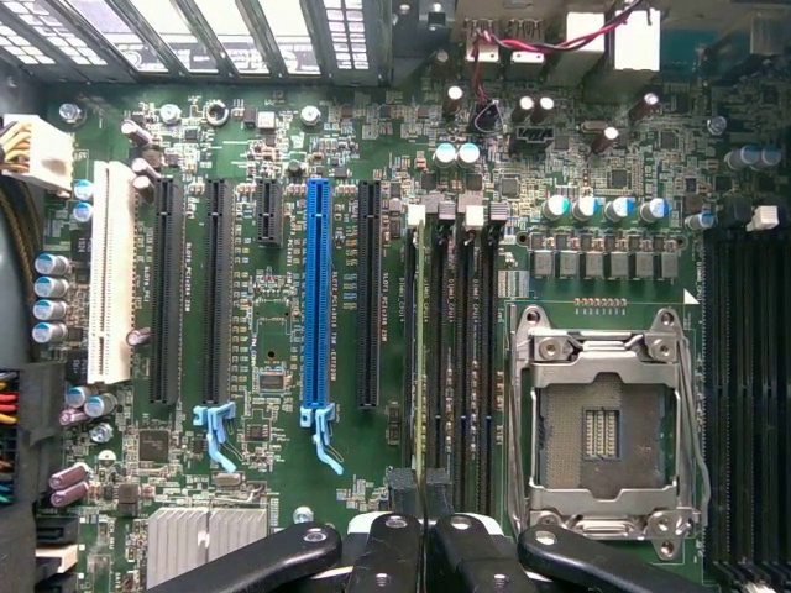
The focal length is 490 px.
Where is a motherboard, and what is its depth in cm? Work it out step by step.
Location: (350, 284)
Opposite edges: (45, 334), (702, 323)
Size in pixels = √((702 - 45)² + (334 - 323)²) = 657 px
Physical size ≈ 26.7 cm
Depth = focal length · physical size / size in pixels = 490 · 26.7 / 657 = 19.9 cm
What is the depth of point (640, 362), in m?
0.194
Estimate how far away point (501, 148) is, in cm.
20.3
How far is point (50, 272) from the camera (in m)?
0.192
